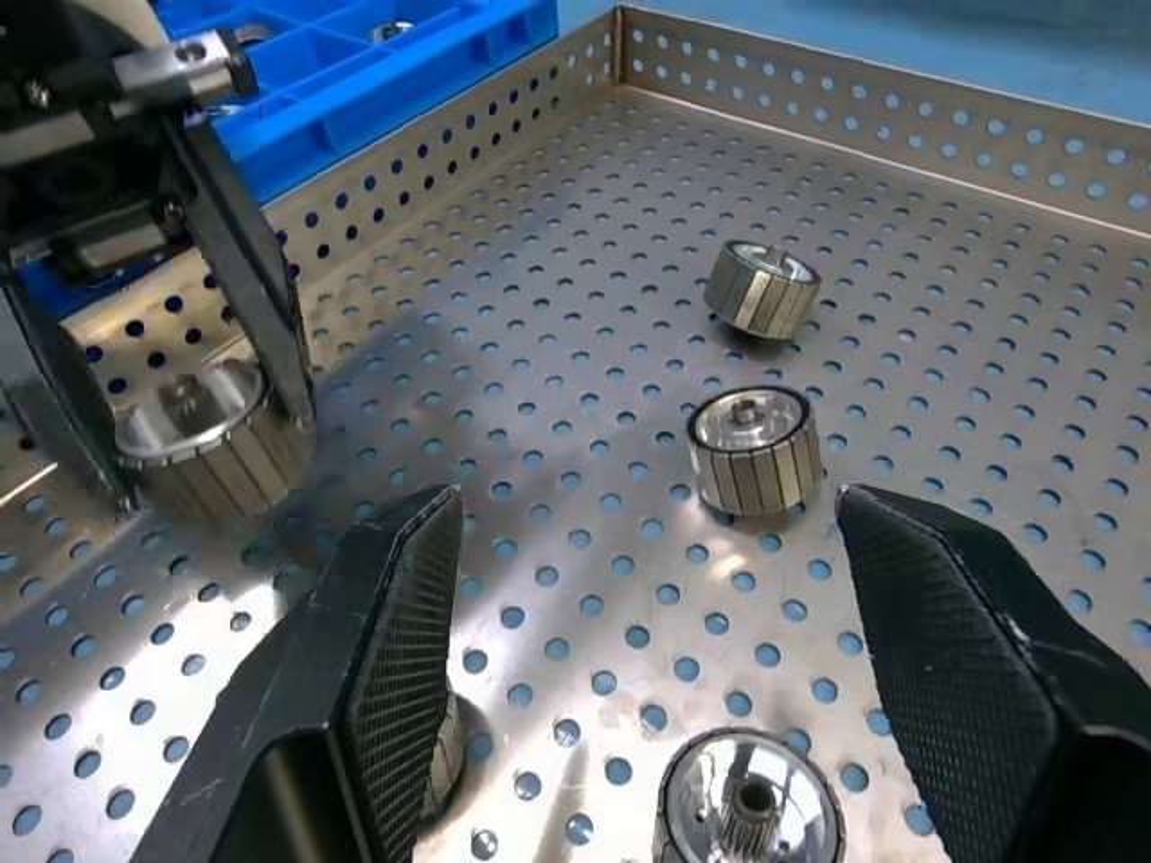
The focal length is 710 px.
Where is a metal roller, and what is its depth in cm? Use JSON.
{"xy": [761, 288], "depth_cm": 23.6}
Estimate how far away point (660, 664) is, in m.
0.18
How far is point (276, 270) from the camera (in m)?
0.15
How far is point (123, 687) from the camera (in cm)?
18.5
